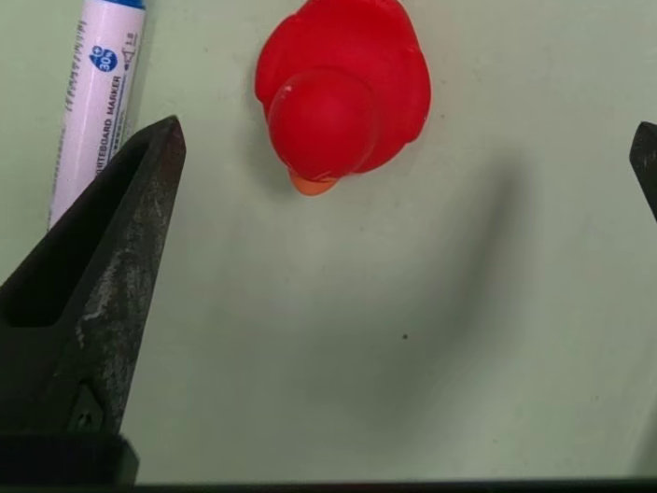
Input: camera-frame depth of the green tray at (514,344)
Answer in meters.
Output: 0.180m
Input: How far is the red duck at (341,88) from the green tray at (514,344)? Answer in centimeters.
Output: 9.7cm
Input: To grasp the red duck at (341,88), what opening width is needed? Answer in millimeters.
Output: 43mm
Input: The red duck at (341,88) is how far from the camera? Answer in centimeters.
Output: 13.9cm
